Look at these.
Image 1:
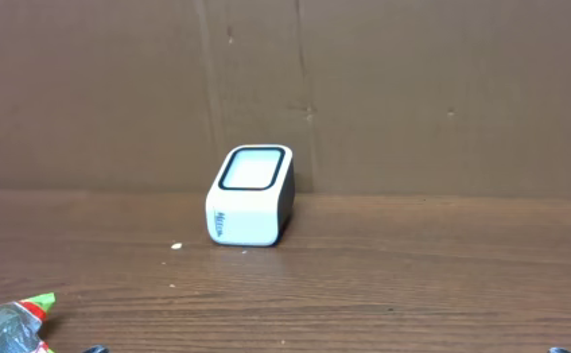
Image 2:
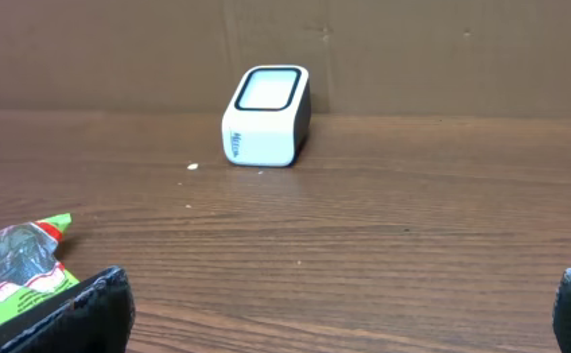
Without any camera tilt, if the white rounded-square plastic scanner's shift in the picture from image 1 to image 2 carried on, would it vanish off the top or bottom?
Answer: Top
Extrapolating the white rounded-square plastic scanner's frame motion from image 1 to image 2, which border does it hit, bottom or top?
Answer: Top
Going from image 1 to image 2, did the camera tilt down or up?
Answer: Down
